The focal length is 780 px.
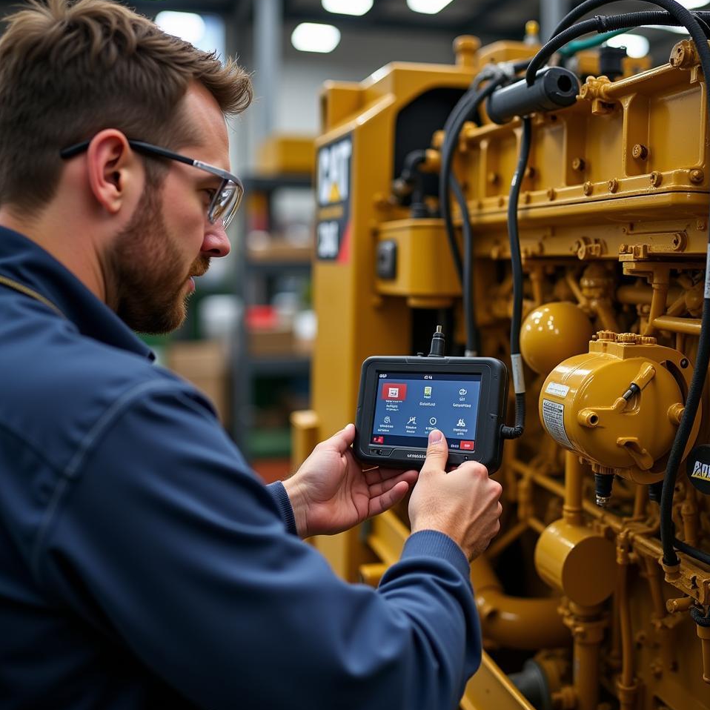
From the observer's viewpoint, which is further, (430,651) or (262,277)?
(262,277)

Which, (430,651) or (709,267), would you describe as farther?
(709,267)

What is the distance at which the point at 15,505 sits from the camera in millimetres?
728

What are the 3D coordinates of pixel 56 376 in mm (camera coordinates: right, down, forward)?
(-287, 21, 756)

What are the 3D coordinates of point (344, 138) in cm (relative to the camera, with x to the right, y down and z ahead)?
(-3, -67, 244)

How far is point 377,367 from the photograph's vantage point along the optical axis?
4.73 feet

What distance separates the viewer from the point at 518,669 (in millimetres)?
2125

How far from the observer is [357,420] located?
1.41 meters

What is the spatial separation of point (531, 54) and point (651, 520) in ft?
4.54

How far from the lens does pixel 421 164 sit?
2185 millimetres

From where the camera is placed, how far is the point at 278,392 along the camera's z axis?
5917 mm

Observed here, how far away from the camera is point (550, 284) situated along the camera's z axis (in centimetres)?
188

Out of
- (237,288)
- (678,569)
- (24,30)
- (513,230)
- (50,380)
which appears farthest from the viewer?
(237,288)

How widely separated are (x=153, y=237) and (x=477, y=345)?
114 cm

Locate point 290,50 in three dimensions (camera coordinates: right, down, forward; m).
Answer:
(-0.75, -3.50, 9.03)

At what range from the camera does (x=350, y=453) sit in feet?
4.55

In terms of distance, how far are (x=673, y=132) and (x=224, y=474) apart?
3.05 feet

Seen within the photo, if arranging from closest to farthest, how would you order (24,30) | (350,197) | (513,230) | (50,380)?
(50,380) < (24,30) < (513,230) < (350,197)

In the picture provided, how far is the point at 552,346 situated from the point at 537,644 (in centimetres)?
80

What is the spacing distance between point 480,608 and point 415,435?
828mm

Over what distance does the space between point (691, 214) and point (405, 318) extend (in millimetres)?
1289

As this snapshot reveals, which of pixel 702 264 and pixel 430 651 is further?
pixel 702 264

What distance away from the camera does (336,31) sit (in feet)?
28.5
